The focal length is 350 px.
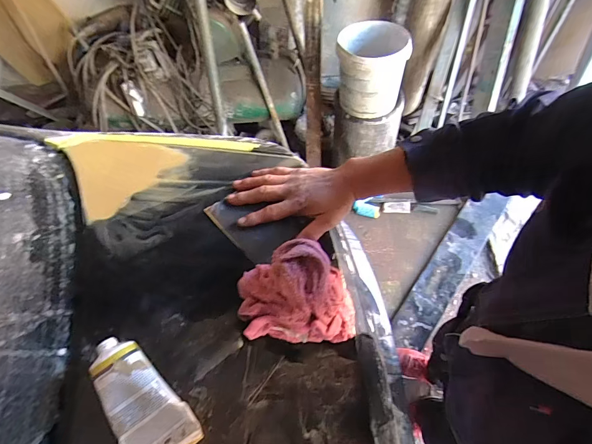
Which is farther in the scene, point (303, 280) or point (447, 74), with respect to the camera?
point (447, 74)

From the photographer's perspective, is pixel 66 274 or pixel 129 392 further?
pixel 66 274

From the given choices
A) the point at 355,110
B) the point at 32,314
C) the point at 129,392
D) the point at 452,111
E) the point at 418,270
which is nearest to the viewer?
the point at 129,392

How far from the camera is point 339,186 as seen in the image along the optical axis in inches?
20.71

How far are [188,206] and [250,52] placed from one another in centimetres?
117.0

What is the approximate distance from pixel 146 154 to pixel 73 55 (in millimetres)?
1453

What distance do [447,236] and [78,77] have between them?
1.929 meters

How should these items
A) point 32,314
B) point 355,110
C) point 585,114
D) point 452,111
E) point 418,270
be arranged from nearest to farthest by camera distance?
point 585,114, point 32,314, point 355,110, point 418,270, point 452,111

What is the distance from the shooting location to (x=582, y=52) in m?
1.749

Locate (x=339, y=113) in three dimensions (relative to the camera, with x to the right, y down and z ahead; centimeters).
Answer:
(17.0, -42.6, 136.7)

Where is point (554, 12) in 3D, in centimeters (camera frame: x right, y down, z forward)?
(122.2, -98.9, 164.4)

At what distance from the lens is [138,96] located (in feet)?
5.325

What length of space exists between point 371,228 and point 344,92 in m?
0.657

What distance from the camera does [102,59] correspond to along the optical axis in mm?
1565

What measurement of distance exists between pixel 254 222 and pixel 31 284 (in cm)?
30.8

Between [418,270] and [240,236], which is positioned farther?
[418,270]

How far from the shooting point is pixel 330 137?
68.73 inches

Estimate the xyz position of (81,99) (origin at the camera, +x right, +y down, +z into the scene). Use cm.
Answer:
(-111.1, -63.5, 180.2)

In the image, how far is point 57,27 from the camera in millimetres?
1625

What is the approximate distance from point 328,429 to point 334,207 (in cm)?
29.2

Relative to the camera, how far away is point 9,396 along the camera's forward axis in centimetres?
39.5

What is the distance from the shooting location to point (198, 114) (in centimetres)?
170.4

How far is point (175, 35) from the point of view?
1526 mm
